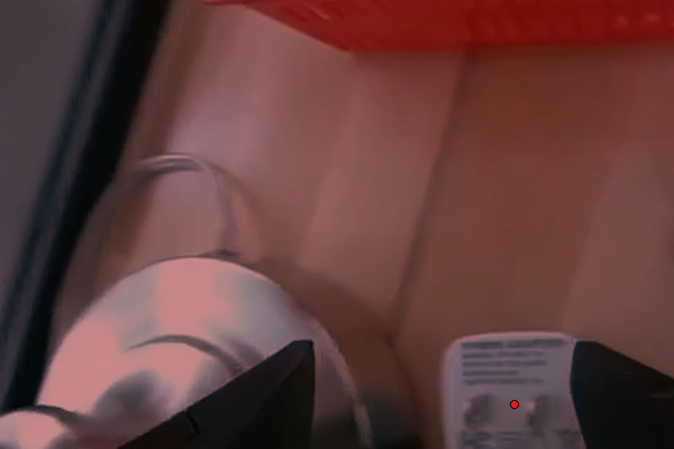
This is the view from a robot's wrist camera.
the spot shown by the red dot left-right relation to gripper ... right
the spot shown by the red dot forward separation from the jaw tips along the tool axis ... 12 mm
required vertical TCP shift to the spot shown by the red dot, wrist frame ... 17 mm down
